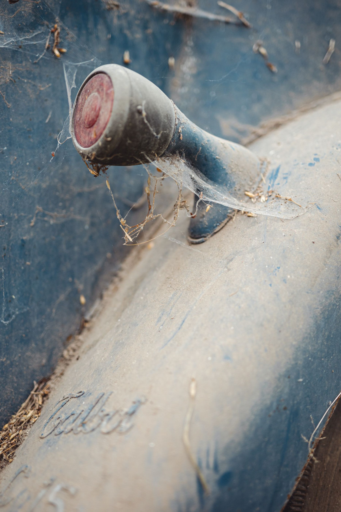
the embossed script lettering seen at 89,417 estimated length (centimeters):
7.6
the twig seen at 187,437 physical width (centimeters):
0.4
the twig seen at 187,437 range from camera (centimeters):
25.3
